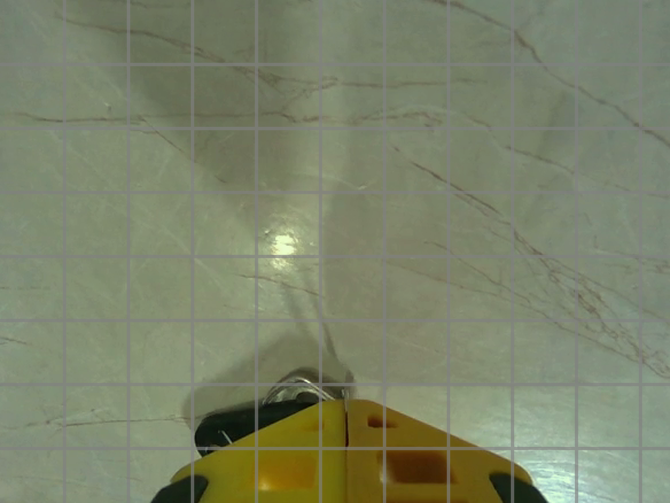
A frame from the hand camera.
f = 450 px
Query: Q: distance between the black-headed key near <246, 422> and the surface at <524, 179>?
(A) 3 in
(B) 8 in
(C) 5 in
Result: (A)
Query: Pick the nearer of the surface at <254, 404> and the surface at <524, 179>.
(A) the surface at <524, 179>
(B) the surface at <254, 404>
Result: (A)
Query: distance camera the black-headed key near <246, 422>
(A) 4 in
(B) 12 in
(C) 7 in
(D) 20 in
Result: (A)
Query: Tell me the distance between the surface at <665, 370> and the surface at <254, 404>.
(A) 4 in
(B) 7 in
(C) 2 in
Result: (A)
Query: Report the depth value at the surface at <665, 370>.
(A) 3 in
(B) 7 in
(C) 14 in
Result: (A)
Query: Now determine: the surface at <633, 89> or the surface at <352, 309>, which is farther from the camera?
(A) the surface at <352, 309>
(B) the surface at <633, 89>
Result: (A)
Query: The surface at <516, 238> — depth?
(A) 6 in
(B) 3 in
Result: (B)
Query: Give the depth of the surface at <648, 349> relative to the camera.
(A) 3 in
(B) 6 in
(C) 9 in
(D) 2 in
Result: (A)
